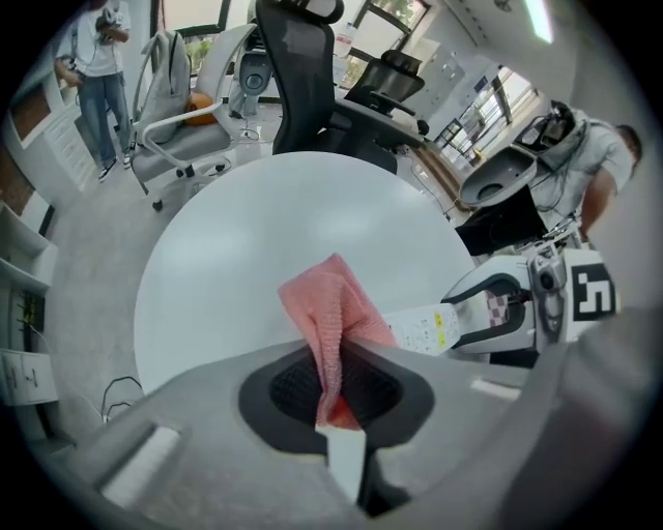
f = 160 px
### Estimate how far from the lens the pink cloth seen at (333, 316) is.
9.6 cm

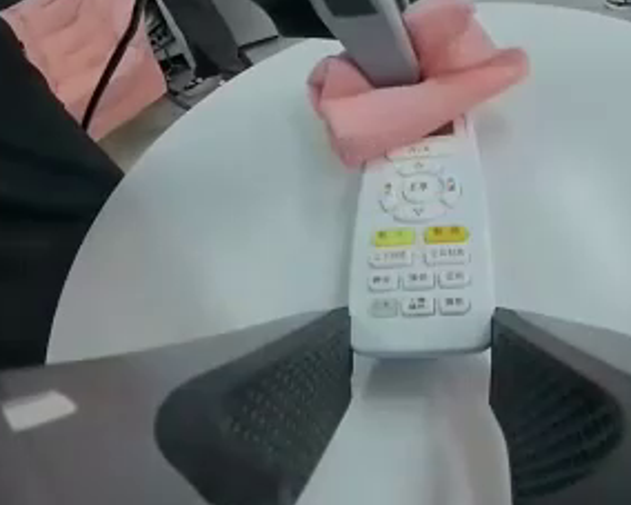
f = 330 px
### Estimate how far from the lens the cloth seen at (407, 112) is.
13.8 cm

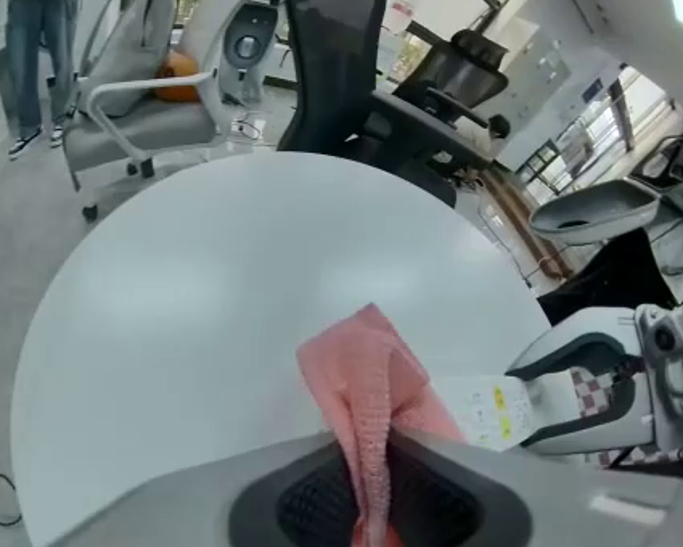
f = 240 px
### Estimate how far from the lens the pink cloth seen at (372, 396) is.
8.8 cm

